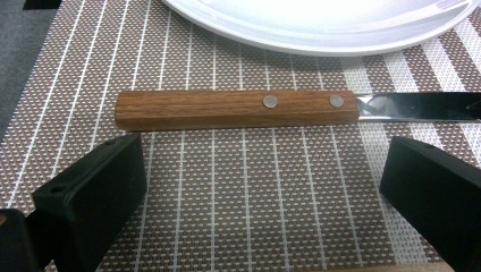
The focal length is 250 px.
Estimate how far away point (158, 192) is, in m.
0.09
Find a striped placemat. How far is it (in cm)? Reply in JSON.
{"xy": [238, 198], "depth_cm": 9.3}
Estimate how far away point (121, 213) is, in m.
0.07
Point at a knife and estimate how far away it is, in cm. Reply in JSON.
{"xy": [238, 108], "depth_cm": 9.7}
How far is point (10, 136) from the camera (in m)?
0.10
